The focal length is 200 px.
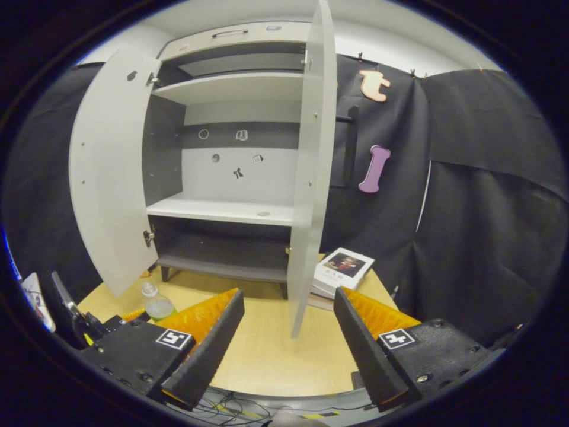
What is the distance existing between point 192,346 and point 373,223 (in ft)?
3.581

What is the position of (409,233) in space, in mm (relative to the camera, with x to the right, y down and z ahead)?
(749, 130, 955)

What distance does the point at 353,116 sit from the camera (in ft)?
0.644

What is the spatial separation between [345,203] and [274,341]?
31.92 inches

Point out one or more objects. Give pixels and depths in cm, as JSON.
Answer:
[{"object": "cabinet", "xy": [225, 210], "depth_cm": 51.9}]

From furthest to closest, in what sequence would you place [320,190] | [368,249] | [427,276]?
[368,249], [427,276], [320,190]

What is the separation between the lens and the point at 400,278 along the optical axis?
1.046 m

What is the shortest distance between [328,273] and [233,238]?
42.2cm

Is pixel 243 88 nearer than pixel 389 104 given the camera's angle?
Yes

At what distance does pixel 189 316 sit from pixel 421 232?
1163 mm

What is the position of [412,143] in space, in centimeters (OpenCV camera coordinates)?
(69.7, -43.9, 79.8)

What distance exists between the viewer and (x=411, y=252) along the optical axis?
95.9cm

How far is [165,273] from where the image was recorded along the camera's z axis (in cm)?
60.1

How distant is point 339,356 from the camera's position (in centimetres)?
38.6

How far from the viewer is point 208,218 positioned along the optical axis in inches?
18.63

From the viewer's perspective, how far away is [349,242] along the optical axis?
1.065 m

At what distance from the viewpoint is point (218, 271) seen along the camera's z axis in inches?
22.92

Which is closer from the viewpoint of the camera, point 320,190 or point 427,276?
point 320,190
